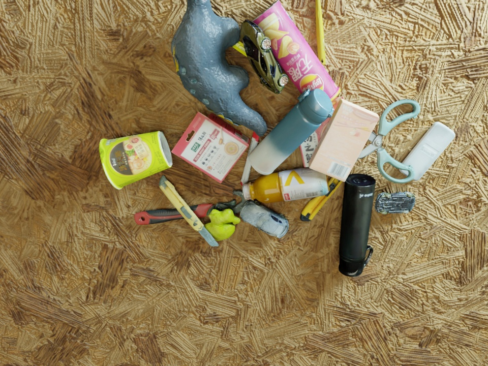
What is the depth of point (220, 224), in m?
1.07
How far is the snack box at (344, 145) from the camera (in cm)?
95.7
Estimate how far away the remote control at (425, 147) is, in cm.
101.7
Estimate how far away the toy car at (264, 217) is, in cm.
107.9
